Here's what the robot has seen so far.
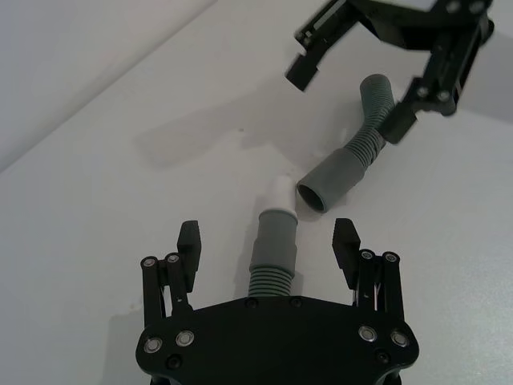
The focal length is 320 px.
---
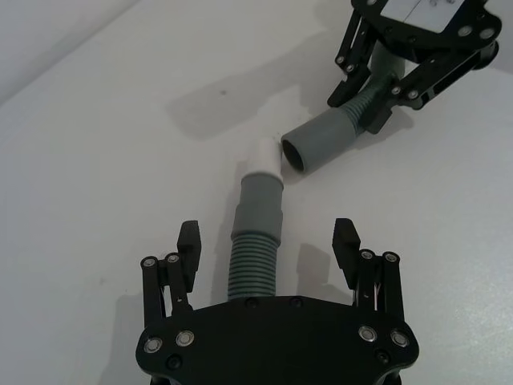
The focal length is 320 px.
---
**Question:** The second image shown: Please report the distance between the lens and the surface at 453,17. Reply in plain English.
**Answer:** Somewhere near 19 cm.

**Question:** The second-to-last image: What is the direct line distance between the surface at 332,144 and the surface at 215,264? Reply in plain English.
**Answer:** approx 14 cm

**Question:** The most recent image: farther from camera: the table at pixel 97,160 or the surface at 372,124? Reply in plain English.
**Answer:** The table at pixel 97,160, by depth.

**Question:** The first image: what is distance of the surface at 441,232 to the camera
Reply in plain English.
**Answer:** About 22 cm from the camera.

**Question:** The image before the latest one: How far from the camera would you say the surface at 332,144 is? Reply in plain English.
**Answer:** The surface at 332,144 sits about 28 cm away.

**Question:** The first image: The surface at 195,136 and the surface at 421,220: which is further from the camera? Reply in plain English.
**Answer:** I'd go with the surface at 195,136.

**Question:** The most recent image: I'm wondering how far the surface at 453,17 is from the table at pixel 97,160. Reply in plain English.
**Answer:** Around 27 cm, point to point.

